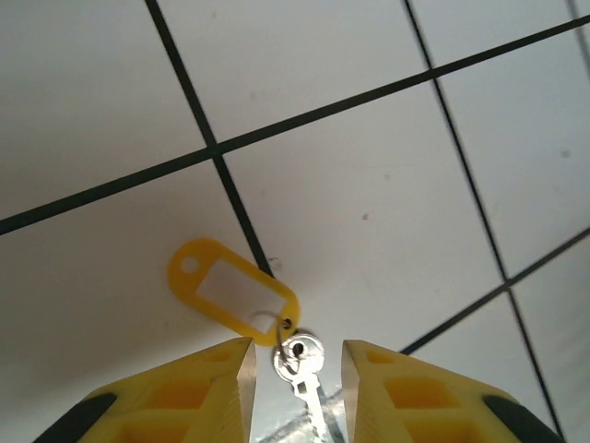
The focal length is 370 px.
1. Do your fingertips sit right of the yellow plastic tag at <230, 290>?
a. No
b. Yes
b. Yes
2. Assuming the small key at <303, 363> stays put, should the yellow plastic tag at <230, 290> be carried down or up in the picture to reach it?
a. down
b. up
a. down
